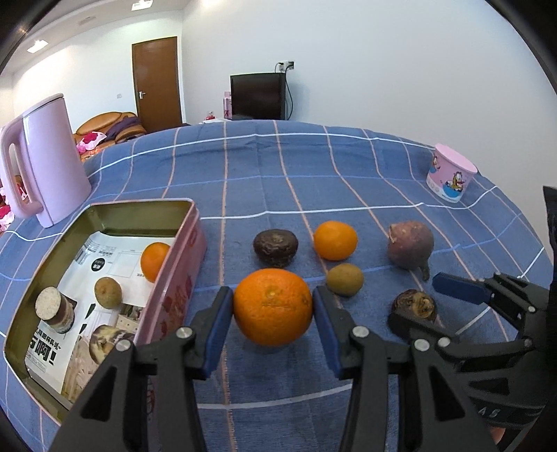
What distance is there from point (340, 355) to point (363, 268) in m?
0.13

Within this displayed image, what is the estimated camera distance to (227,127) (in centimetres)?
32.8

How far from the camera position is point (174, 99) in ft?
10.30

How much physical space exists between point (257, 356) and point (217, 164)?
28.0 centimetres

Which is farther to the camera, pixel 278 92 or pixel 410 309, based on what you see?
pixel 278 92

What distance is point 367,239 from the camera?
0.21m

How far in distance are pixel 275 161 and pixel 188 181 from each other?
5.41 inches

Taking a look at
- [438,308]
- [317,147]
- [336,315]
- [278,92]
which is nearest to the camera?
[336,315]

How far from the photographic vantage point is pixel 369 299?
0.16 m

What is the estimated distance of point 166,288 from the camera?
0.379 ft

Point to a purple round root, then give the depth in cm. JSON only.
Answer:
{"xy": [411, 249], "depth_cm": 15.6}

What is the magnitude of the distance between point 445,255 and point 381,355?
0.21 m

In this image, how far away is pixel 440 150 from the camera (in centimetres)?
27.6

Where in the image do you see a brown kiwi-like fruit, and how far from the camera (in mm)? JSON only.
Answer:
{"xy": [345, 279], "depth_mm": 149}

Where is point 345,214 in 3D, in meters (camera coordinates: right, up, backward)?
(0.086, 0.027, -0.240)

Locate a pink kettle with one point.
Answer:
(52, 160)

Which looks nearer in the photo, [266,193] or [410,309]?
[410,309]

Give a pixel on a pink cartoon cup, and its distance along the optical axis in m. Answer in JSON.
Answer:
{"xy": [451, 177], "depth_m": 0.269}

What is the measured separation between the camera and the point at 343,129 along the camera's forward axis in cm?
34.7

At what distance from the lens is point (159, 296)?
0.11m

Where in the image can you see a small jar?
(56, 309)

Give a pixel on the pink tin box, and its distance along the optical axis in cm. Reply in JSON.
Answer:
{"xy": [181, 278], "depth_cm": 13.8}

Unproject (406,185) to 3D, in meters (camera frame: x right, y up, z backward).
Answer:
(0.237, 0.093, -0.316)
